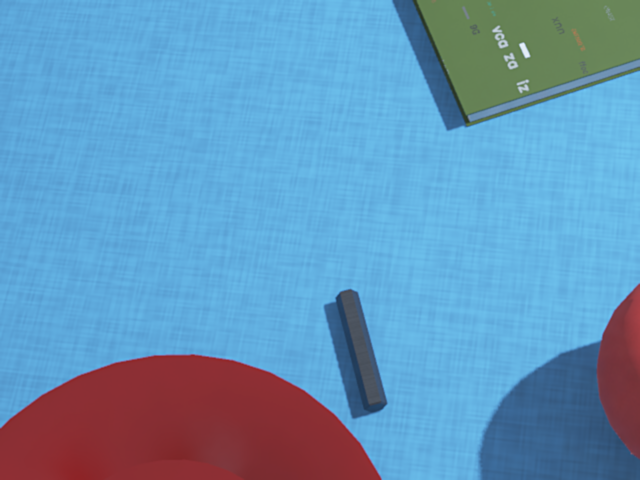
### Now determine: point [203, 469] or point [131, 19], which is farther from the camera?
point [131, 19]

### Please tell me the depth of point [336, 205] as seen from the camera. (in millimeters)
about 649 mm

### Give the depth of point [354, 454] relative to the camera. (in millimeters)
about 581 mm

